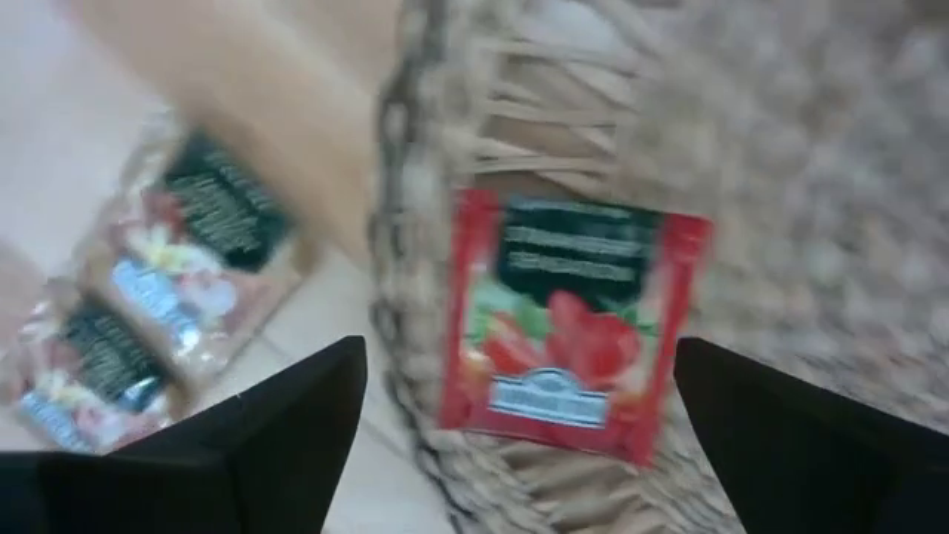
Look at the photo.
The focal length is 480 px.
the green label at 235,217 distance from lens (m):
0.151
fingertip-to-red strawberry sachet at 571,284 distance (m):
0.032
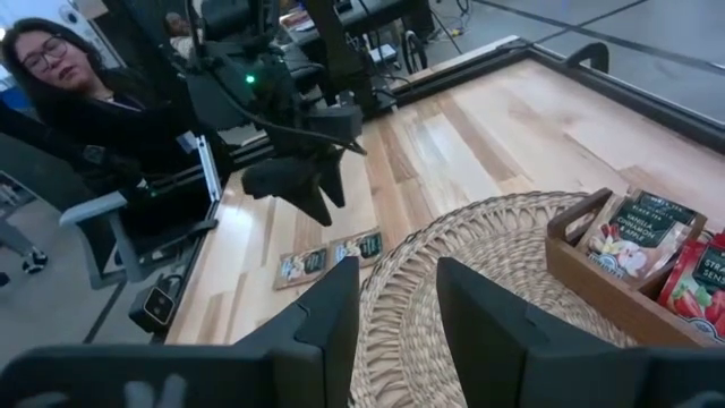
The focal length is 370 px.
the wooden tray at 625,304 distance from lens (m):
0.279
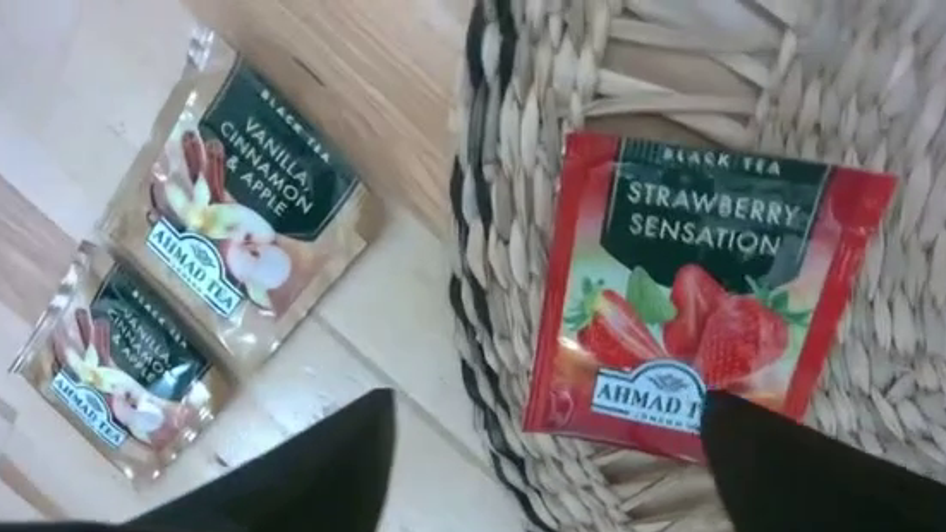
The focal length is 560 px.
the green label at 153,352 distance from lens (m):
0.183
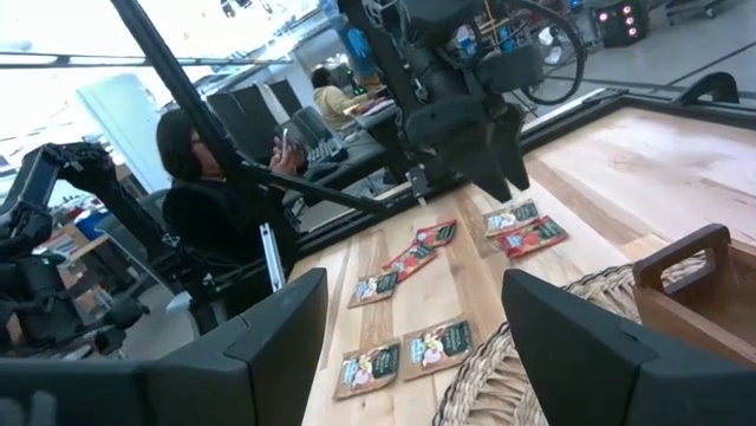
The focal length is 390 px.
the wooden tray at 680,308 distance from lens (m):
0.245
